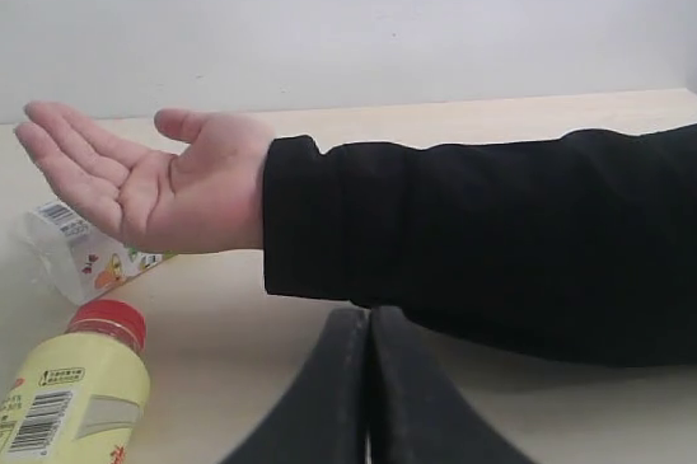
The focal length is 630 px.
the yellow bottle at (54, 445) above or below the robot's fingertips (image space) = below
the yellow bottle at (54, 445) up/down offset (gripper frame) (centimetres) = down: 11.6
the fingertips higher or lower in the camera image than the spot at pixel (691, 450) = higher
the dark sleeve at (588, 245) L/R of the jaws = right
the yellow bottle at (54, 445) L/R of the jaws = left
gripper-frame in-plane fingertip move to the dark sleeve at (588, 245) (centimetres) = right: 10.3 / down: 5.3
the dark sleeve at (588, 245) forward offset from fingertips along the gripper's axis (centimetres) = 15.3
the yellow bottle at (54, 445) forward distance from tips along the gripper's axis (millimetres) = 103
